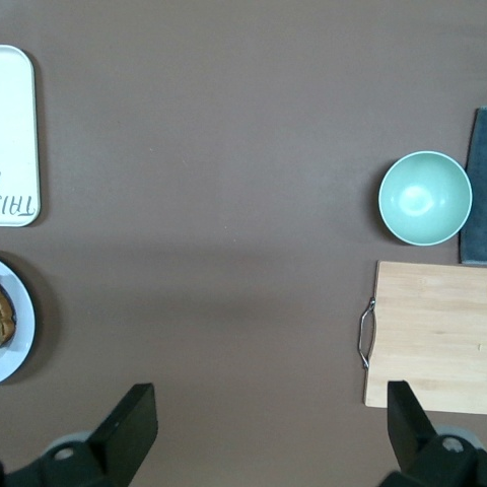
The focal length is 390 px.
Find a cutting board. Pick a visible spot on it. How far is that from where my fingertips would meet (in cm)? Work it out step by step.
Where the fingertips would meet: pixel (272, 387), depth ≈ 16.4 cm
Cutting board: pixel (443, 339), depth ≈ 61.9 cm
Forward = object depth - fingertip depth = 61.9 - 16.4 = 45.5 cm
Right of the fingertips ≈ 24.1 cm
Down from the fingertips ≈ 9.0 cm
Distance = sqrt(forward^2 + right^2 + down^2) = sqrt(45.5^2 + 24.1^2 + 9.0^2) = 52.3 cm
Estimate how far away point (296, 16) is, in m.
0.579
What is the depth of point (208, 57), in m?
0.584
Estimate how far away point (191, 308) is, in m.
0.621
